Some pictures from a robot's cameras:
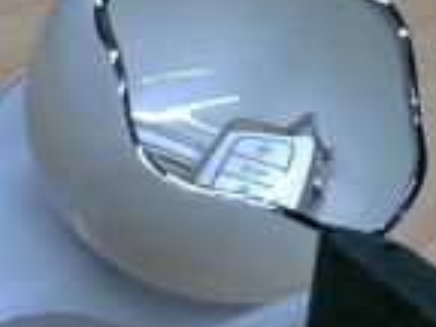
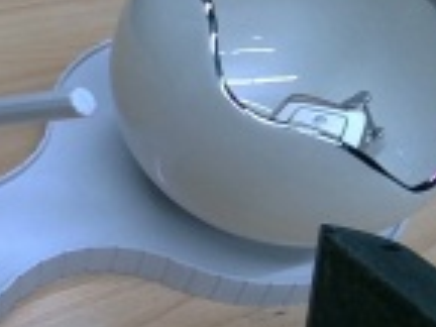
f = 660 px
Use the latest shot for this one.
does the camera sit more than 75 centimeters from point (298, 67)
No.
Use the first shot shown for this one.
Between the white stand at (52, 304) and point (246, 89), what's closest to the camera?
The white stand at (52, 304).
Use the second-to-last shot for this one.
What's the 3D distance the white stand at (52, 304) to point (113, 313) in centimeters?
2.1 centimeters.
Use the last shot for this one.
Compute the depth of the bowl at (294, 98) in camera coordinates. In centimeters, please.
29.5 centimeters.
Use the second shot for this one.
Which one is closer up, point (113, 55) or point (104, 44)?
Point (113, 55).
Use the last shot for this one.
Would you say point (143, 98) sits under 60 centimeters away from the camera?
Yes.
